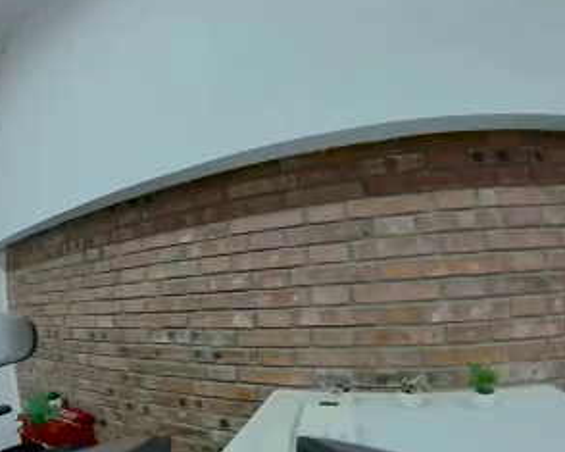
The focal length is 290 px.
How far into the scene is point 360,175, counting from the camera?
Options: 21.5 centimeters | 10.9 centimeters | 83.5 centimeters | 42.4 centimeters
83.5 centimeters
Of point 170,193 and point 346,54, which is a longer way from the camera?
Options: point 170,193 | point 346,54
point 170,193
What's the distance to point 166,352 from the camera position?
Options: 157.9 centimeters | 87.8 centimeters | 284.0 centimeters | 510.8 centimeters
87.8 centimeters
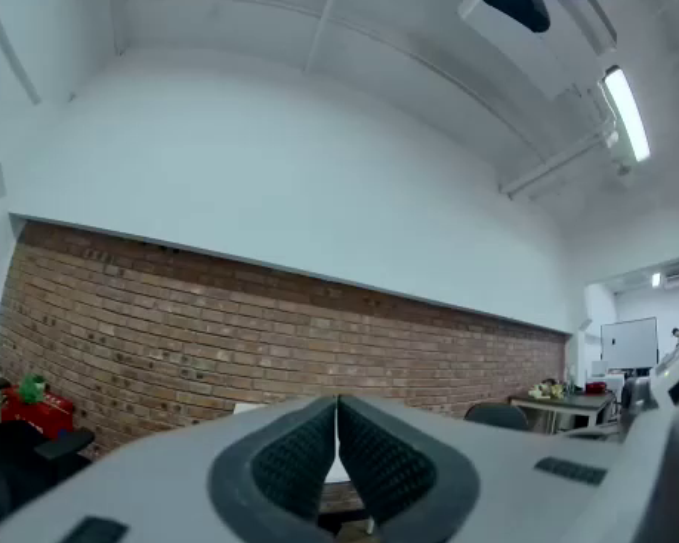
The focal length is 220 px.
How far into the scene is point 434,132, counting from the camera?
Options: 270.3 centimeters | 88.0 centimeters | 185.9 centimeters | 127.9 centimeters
185.9 centimeters
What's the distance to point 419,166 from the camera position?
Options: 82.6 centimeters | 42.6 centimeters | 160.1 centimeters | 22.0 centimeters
160.1 centimeters
